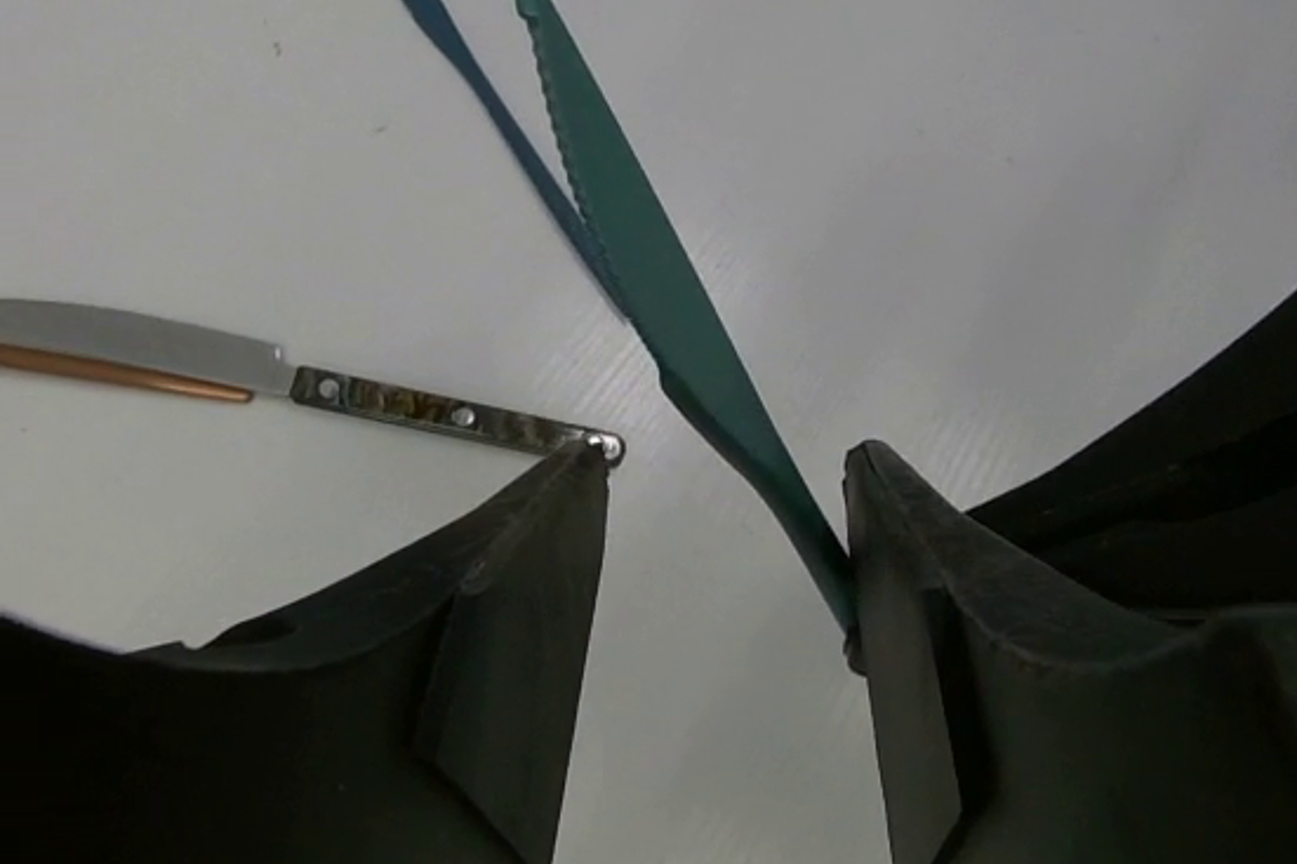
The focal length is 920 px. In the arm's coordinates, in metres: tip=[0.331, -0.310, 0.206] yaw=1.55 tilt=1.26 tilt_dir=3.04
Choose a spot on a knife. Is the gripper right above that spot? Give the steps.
Knife: at (76, 340)
Where the gripper would land: (615, 586)
Error right in the picture ≈ -0.183 m
Error up in the picture ≈ 0.073 m
Picture right, in the arm's axes = (cos(yaw), sin(yaw)) = (cos(1.55), sin(1.55)) = (0.021, 1.000)
Picture up, in the arm's axes = (-sin(yaw), cos(yaw)) = (-1.000, 0.021)
Move = error right × picture right + error up × picture up = -0.183 × (0.021, 1.000) + 0.073 × (-1.000, 0.021) = (-0.077, -0.181) m
Goal = tip + move = (0.331, -0.310) + (-0.077, -0.181) = (0.254, -0.491) m
Distance to move = √((-0.077)² + (-0.181)²) = 0.197 m
Lined up (within 0.02 m)? 0.197 ≥ 0.02, so no
